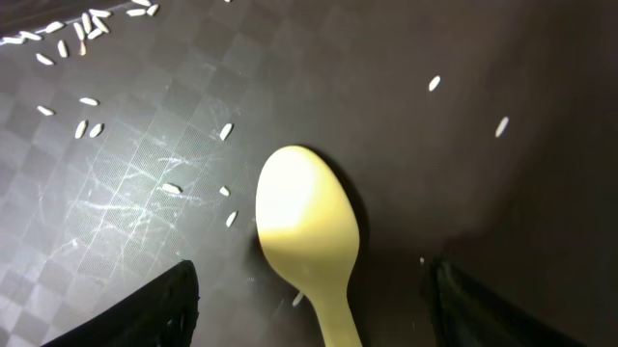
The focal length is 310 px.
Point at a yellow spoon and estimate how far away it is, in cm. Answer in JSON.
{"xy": [307, 227], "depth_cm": 11.0}
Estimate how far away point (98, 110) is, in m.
0.116
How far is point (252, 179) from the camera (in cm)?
11.6
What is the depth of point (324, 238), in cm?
11.0
